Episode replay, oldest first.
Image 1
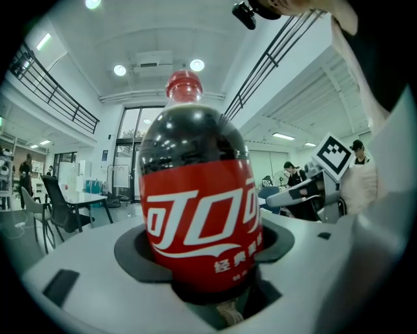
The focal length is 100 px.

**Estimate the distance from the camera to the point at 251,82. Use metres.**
2.15

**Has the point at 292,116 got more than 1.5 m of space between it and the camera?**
Yes

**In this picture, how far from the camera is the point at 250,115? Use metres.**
2.36

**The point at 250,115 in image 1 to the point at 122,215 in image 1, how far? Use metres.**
4.44

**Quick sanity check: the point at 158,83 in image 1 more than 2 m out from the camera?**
Yes

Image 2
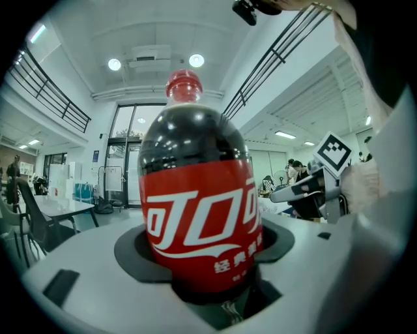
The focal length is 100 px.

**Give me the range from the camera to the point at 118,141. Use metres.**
3.10

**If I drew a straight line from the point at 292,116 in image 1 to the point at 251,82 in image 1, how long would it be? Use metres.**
1.63

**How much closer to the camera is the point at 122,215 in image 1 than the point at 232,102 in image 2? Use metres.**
1.22

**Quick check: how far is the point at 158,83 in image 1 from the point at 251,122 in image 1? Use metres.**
4.37

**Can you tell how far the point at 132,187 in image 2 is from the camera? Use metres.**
3.14

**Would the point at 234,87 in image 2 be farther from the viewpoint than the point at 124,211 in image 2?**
Yes

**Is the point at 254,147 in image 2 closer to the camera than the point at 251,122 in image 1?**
No

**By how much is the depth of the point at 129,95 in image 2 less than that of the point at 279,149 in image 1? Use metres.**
1.84

